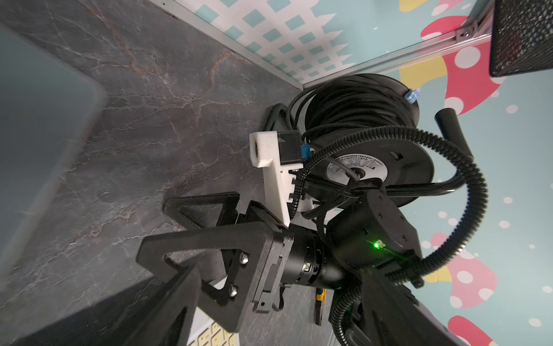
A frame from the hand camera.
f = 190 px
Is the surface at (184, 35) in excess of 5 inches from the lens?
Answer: Yep.
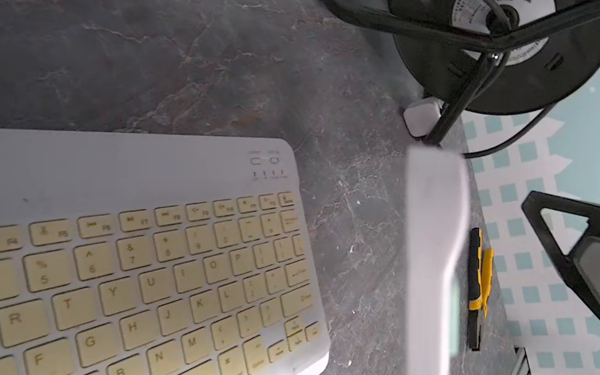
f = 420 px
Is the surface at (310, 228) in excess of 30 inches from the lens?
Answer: Nope.
